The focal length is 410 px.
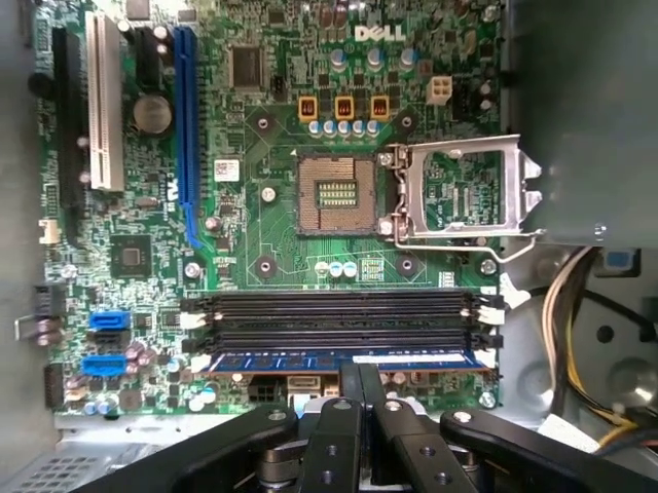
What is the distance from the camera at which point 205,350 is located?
8.10 inches

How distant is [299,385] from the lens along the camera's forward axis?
20.9 centimetres

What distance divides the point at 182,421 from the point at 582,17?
27.5cm

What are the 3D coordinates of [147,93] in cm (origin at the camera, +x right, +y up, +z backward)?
(-9.5, 8.2, -21.1)

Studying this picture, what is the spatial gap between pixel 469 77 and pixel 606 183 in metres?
0.098

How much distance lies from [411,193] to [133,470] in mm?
168

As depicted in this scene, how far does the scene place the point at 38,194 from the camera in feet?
0.706

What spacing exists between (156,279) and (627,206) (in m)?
0.212

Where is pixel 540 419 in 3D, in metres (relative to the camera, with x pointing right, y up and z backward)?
(0.120, -0.096, -0.229)

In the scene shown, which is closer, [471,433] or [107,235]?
[471,433]

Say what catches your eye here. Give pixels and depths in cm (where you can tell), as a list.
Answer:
- open CPU socket [338, 191]: 21.4 cm
- ram [339, 359]

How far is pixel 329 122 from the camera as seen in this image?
0.673 feet

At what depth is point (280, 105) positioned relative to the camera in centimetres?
21.3

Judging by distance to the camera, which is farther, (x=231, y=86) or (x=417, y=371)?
(x=231, y=86)

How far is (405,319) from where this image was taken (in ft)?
0.701

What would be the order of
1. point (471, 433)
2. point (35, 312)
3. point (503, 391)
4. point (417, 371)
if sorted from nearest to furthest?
point (471, 433)
point (417, 371)
point (35, 312)
point (503, 391)

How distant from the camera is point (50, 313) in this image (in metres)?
0.207

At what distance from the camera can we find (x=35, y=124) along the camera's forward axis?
21.3cm
